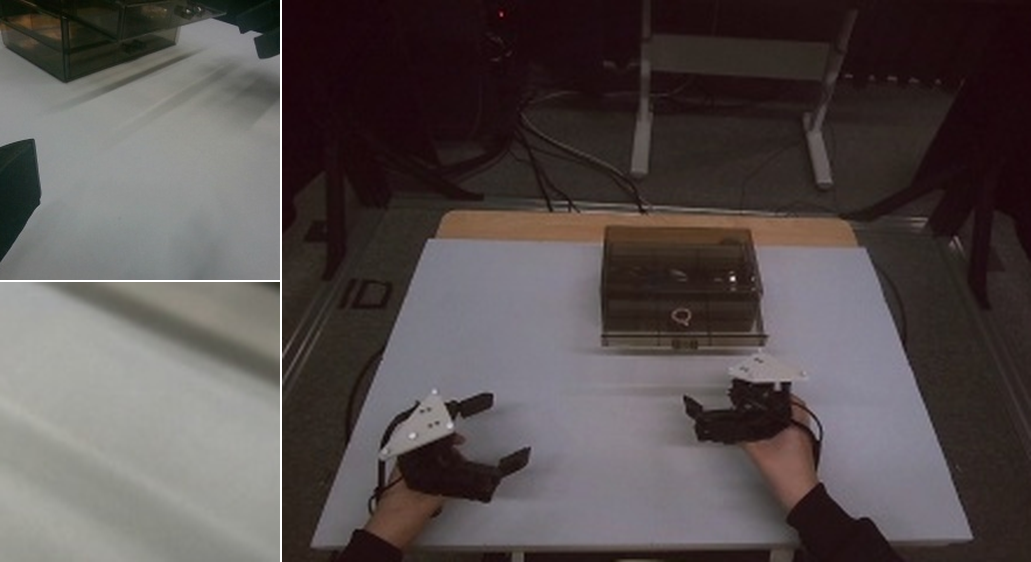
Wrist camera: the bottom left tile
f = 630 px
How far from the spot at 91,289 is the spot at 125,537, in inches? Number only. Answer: 4.0
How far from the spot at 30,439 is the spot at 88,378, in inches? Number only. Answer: 1.1
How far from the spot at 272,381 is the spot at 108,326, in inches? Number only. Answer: 2.3
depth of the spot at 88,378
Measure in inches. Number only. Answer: 8.0
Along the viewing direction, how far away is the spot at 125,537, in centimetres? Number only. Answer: 16.7
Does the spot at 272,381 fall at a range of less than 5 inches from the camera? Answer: No
